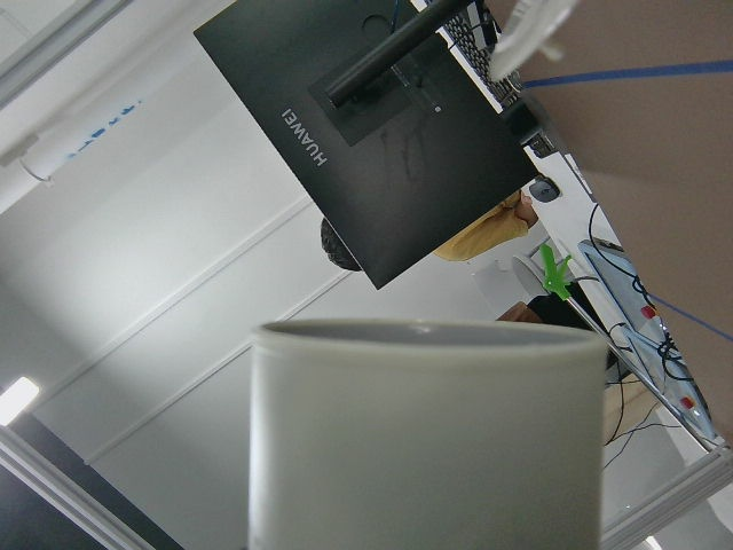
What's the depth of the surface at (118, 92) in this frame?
Around 82.9 in.

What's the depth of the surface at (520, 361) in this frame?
Around 4.3 in.

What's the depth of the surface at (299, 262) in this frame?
Around 107.8 in.

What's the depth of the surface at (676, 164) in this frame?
Around 21.6 in.

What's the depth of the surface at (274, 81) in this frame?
Around 33.5 in.

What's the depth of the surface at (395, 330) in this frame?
Around 10.6 in.

